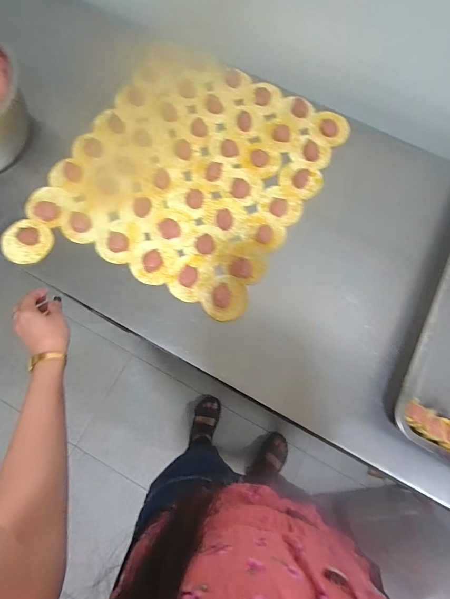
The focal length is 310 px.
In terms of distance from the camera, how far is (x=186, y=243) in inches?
22.41

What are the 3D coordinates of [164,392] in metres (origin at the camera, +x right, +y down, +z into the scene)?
(-0.240, 0.366, 1.233)

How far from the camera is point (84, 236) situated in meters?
0.560

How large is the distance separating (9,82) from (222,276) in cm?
47.8

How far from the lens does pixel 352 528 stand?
1.074 meters

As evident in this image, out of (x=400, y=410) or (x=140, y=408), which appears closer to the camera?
(x=400, y=410)

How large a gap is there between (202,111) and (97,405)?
41.93 inches

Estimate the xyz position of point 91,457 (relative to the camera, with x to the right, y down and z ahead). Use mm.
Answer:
(-488, 581, 1150)

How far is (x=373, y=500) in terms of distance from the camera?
1072 millimetres

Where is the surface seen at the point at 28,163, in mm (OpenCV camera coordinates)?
(-395, -272, 628)

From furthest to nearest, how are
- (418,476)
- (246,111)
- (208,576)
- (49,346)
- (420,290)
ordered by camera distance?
(246,111)
(420,290)
(418,476)
(49,346)
(208,576)

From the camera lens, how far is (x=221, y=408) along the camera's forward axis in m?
1.239

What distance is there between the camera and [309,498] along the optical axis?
3.574 ft

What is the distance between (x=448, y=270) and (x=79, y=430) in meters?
1.234

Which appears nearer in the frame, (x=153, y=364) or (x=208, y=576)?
(x=208, y=576)

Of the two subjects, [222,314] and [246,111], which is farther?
[246,111]

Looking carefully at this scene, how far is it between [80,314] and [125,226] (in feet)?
2.494

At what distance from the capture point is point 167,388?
1.235 m

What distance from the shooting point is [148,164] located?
60.8 cm

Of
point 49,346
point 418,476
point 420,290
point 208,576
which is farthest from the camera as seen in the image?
point 420,290

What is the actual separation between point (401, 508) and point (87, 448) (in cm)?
109.8

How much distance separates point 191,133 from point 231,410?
0.986 meters

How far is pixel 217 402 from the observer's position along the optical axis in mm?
1243
